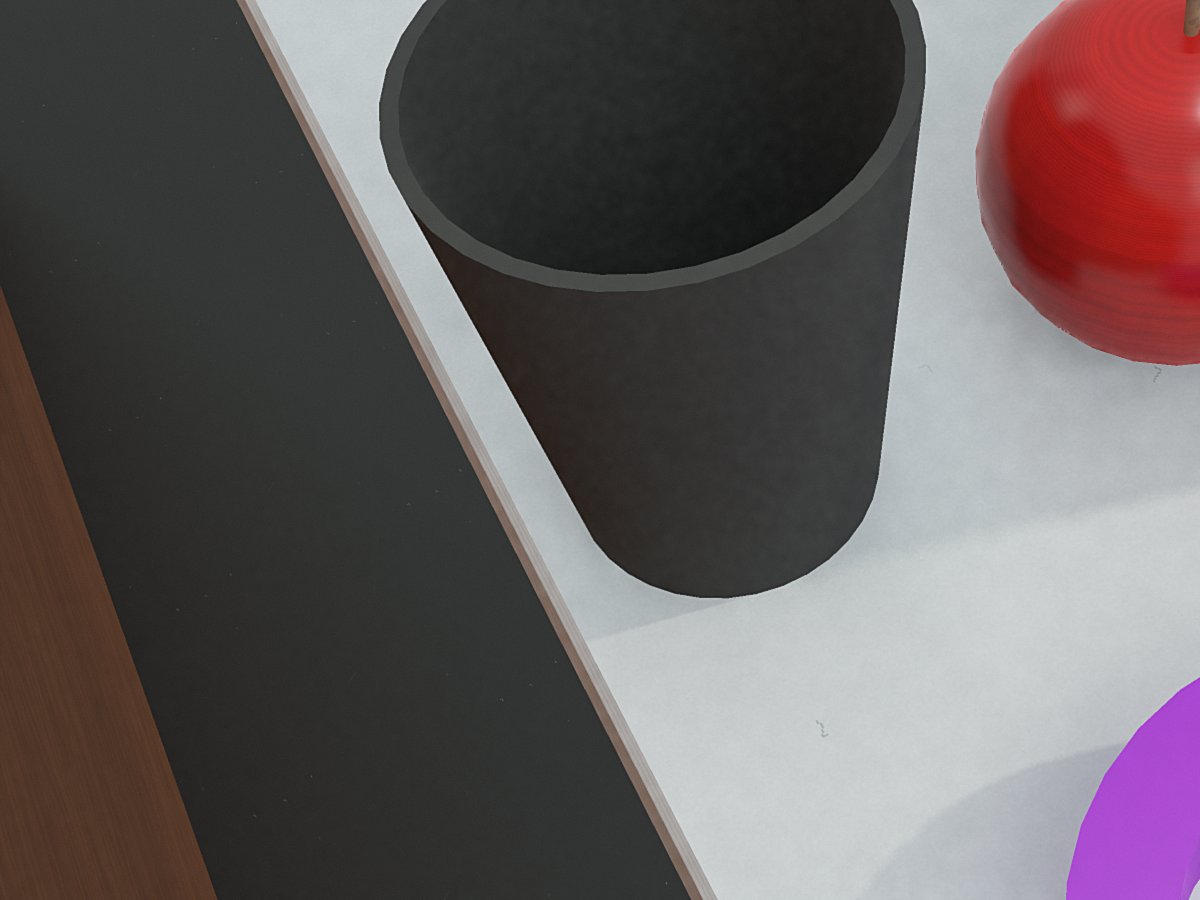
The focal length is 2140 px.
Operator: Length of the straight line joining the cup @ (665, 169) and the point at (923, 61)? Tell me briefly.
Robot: My estimate is 78 mm.
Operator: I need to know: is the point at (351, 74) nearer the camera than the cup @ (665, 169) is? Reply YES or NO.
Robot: NO.
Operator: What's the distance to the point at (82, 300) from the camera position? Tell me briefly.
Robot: About 1641 mm from the camera.
